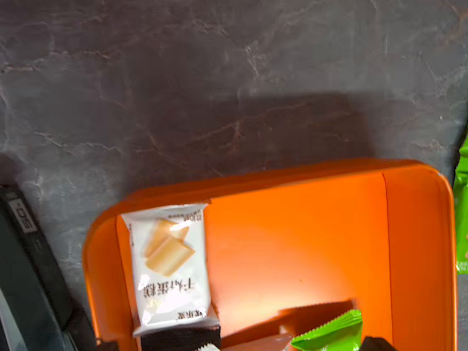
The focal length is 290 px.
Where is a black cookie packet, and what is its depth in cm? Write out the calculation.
Position in the image: (181, 342)
Opposite edges: (141, 349), (219, 334)
Size in the image = √((219 − 141)² + (349 − 334)²) = 79 px
Real size ≈ 5.0 cm
Distance from the camera = focal length × real size ÷ size in the image = 290 × 5.0 ÷ 79 = 18.4 cm
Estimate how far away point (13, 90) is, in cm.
16.6
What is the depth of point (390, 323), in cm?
21.8
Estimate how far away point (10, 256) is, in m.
0.152
